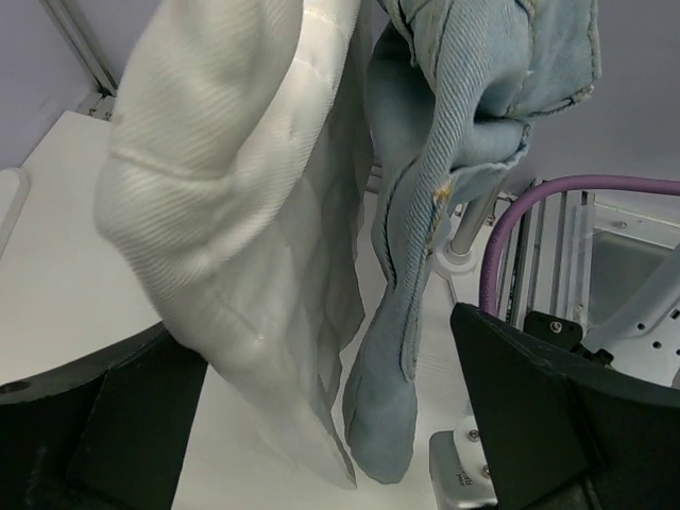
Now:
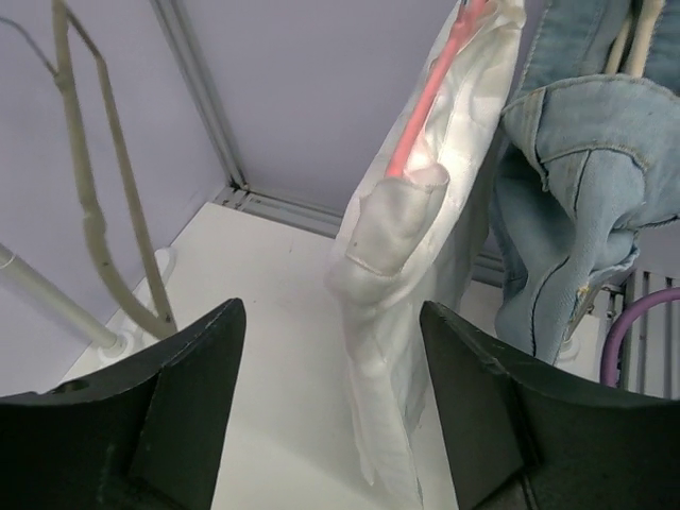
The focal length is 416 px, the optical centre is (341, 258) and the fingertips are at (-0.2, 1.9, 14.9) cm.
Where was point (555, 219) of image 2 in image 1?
[424, 103]
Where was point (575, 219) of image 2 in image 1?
[435, 89]
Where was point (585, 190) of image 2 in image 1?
[448, 42]
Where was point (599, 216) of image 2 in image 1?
[463, 77]
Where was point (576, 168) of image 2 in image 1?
[439, 13]
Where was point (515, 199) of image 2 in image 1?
[383, 82]
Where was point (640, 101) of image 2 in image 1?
out of view
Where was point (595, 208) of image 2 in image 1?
[458, 67]
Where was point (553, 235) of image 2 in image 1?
[416, 122]
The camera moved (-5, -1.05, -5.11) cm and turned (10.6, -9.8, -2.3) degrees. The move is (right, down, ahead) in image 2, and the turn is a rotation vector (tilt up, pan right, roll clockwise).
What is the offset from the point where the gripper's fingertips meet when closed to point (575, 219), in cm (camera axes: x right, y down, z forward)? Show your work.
In image 1: (435, 89)
Lens distortion: small
Corrected for the turn = (435, 89) rotated by (-10.6, 9.8, 2.3) degrees = (511, 172)
Parallax in x = 511 - 575 = -64 px
Pixels from centre = 511 - 341 = 170 px
Depth = (focal length * move right - pixels from centre * move ahead) / parallax = (416 * (-5) - 170 * (-5.11)) / (-64) = (-2080 - (-868.7)) / (-64) = -1211.3 / (-64) = 18.9 cm
Right of the camera = (x - centre x) * depth / focal length = (575 - 341) * 18.9 / 416 = 10.6 cm
Down from the camera = (y - centre y) * depth / focal length = (219 - 258) * 18.9 / 416 = -1.8 cm
From the fingertips = (right, down, depth) - fingertips = (10.6, -1.8, 18.9) - (-0.2, 1.9, 14.9) = (10.8, -3.7, 4.0) cm
Between the fingers? no
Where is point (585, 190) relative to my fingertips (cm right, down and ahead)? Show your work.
In image 1: (448, 42)
Lens distortion: small
Corrected for the turn = (448, 42) rotated by (-10.6, 9.8, 2.3) degrees = (524, 128)
Parallax in y = 128 - 190 = -62 px
Pixels from centre = 128 - 258 = -130 px
Depth = (focal length * move down - pixels from centre * move ahead) / parallax = (416 * (-1.05) - (-130) * (-5.11)) / (-62) = (-436.8 - 664.3) / (-62) = -1101.1 / (-62) = 17.8 cm
Right of the camera = (x - centre x) * depth / focal length = (585 - 341) * 17.8 / 416 = 10.4 cm
Down from the camera = (y - centre y) * depth / focal length = (190 - 258) * 17.8 / 416 = -2.9 cm
From the fingertips = (right, down, depth) - fingertips = (10.4, -2.9, 17.8) - (-0.2, 1.9, 14.9) = (10.6, -4.8, 2.9) cm
Between the fingers? no
